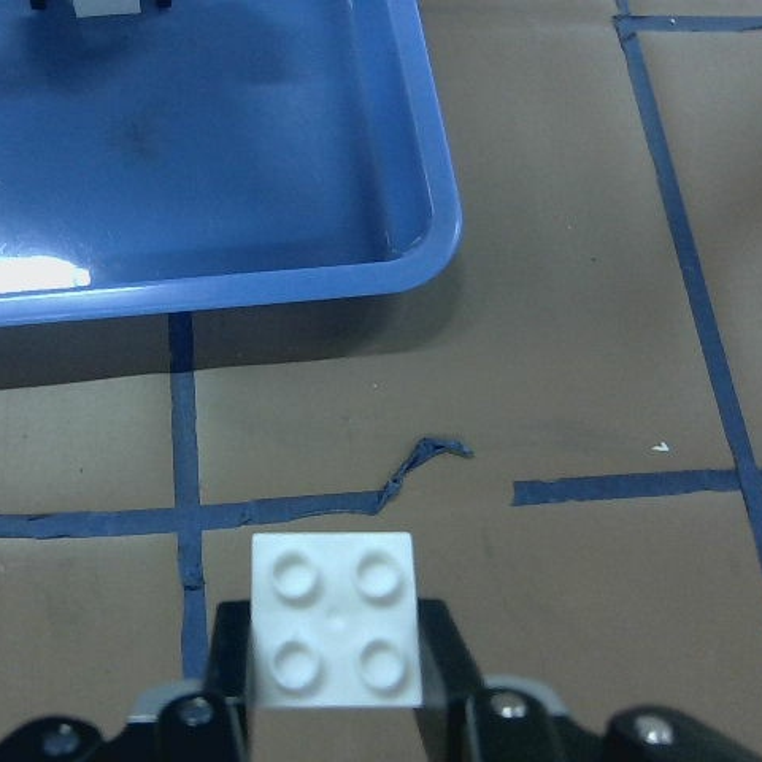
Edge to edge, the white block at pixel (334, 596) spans 3.1 cm.
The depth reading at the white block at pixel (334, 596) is 14.2 cm.
